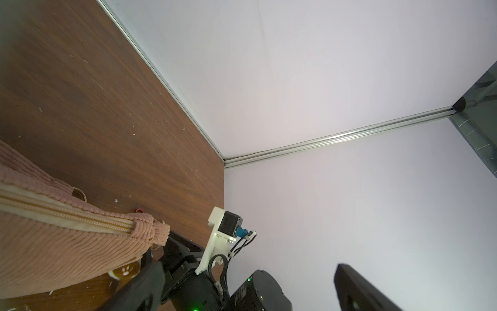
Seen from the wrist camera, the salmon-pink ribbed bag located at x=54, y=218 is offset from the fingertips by 154 mm to the left.
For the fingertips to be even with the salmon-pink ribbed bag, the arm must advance 43 mm.
